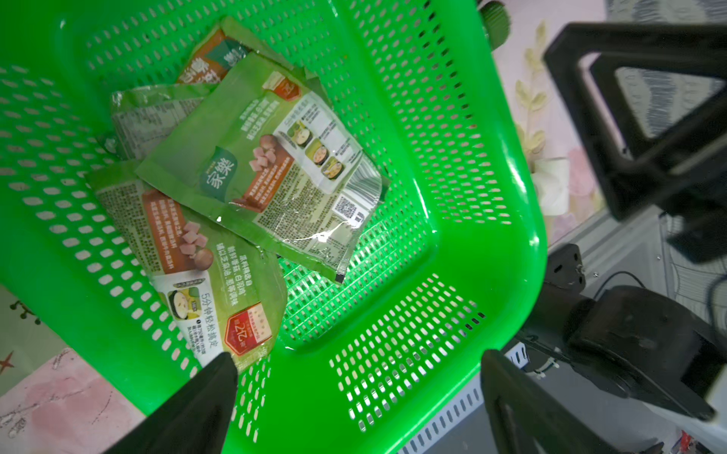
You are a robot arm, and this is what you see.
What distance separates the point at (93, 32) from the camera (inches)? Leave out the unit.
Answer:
7
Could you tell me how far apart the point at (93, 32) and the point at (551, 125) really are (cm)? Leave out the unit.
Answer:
45
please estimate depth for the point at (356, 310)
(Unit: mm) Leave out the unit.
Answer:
260
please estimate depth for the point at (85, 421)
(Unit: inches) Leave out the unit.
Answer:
8
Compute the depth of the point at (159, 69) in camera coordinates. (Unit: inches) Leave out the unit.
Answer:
7
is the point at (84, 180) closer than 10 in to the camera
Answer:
Yes
